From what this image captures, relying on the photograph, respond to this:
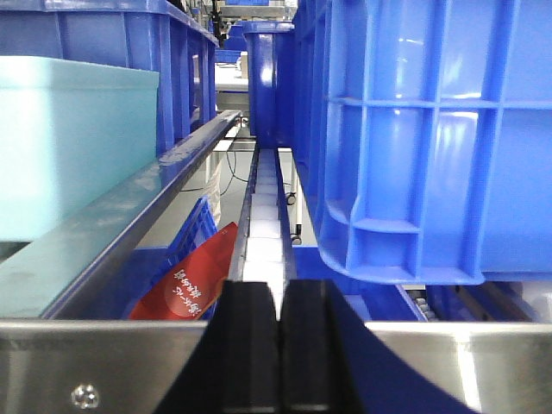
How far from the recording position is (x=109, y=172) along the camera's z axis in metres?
0.348

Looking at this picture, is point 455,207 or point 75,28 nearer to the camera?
point 455,207

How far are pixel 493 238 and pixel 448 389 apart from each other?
99 mm

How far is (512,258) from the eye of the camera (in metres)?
0.232

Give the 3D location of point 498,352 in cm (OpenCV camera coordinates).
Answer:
(8.3, 6.0, 16.0)

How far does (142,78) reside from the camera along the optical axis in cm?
41.6

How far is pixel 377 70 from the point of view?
8.02 inches

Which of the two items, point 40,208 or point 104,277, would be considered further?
point 40,208

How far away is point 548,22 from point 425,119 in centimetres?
6.7

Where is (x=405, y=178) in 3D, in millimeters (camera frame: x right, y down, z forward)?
(66, -7, 217)

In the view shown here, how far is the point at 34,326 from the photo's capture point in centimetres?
14.8

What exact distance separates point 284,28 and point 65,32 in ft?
0.859

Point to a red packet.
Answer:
[194,276]

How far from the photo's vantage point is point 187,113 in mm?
584

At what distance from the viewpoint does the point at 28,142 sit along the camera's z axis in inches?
9.93

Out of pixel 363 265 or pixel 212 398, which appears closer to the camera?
pixel 212 398

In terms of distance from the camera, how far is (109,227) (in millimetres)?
257
